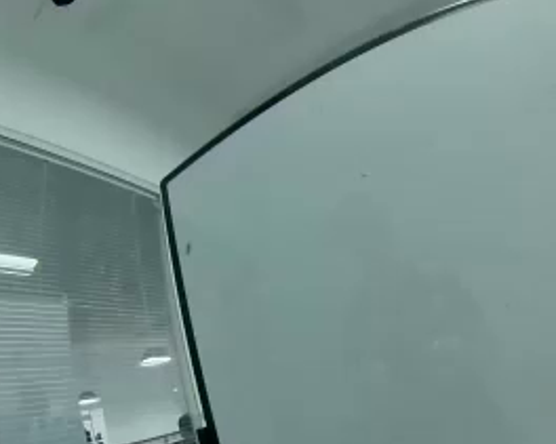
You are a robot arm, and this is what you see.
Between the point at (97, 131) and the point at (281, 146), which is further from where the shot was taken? The point at (97, 131)
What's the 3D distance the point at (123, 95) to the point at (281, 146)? 1219 millimetres
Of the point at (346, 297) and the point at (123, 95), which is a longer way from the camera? The point at (123, 95)
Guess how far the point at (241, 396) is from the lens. 447 millimetres
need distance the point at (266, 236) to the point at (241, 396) 260 millimetres
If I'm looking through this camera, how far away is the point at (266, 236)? 521 millimetres
